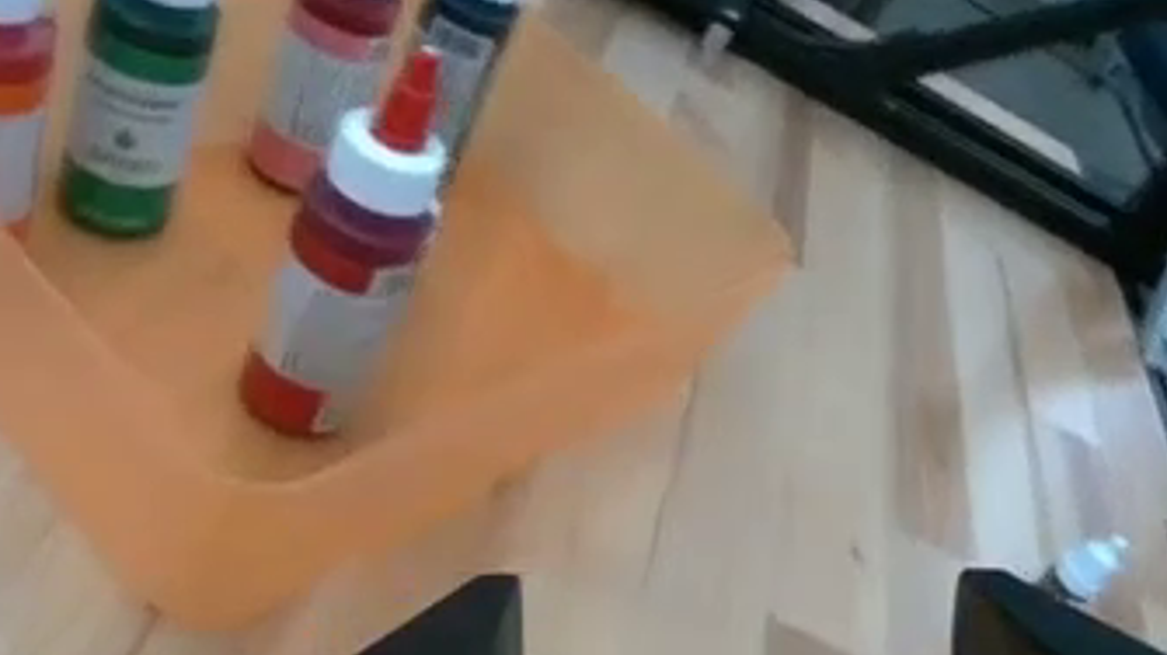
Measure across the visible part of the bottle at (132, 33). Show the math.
True span ≈ 3.3 cm
Edge pixels: (88, 24), (210, 51)
Span in pixels = √((210 − 88)² + (51 − 24)²) = 125 px
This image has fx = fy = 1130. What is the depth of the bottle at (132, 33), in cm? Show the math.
Distance = focal length × true span ÷ span in pixels = 1130 × 3.3 ÷ 125 = 29.8 cm
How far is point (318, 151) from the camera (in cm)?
39.3
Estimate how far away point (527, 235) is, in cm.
46.4
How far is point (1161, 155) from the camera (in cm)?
74.1
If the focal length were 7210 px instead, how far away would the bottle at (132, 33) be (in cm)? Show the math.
Distance = focal length × true span ÷ span in pixels = 7210 × 3.3 ÷ 125 = 190.3 cm
